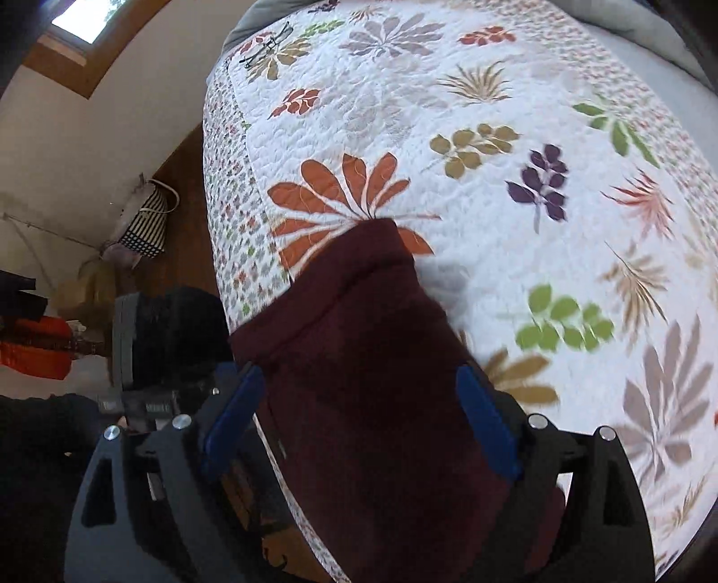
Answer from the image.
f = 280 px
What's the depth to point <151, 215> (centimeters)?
111.4 centimeters.

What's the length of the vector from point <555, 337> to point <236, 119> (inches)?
21.2 inches.

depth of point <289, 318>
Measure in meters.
0.248 meters.

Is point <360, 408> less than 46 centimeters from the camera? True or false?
True.

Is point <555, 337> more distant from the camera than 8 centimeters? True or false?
True.

